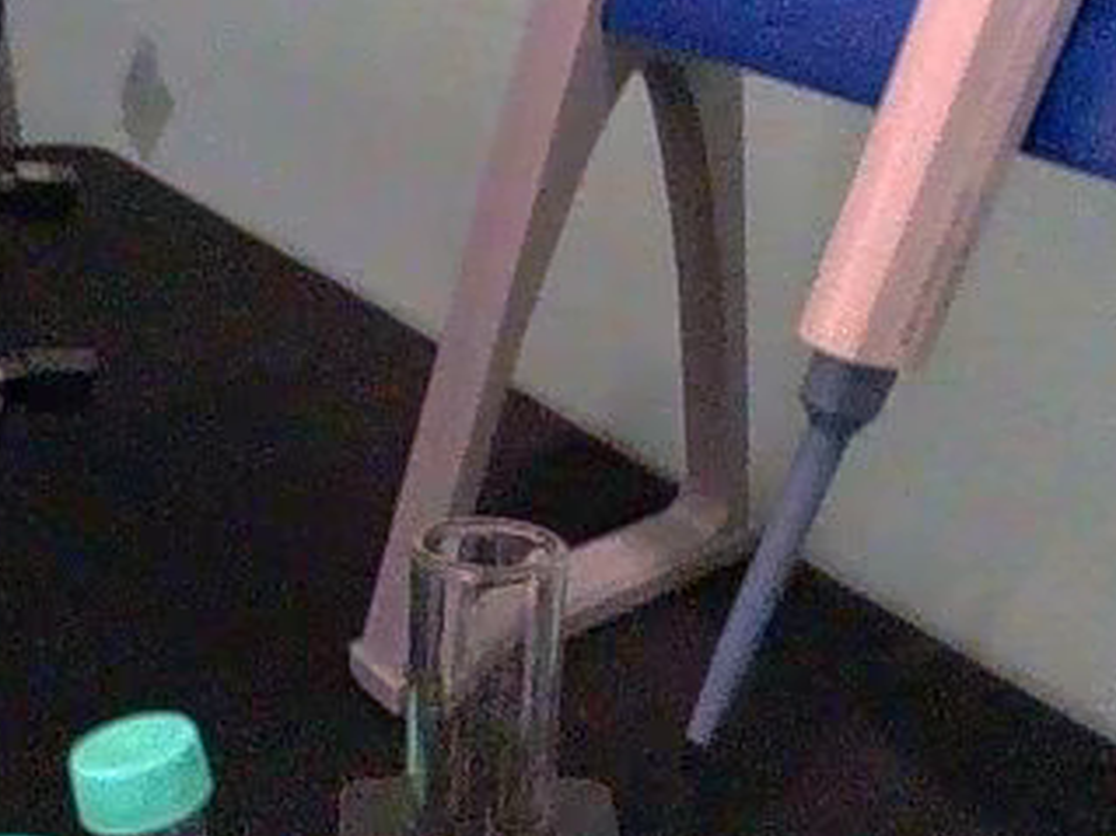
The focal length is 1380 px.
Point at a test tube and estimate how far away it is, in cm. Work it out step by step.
Location: (456, 750)
Edge pixels: (411, 808), (554, 811)
Span in pixels = sqrt((554 - 411)^2 + (811 - 808)^2) = 143 px
True span: about 1.5 cm
Distance from the camera = focal length * true span / span in pixels = 1380 * 1.5 / 143 = 14.5 cm
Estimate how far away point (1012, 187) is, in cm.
40.7
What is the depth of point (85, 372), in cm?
36.4
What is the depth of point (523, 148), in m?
0.37
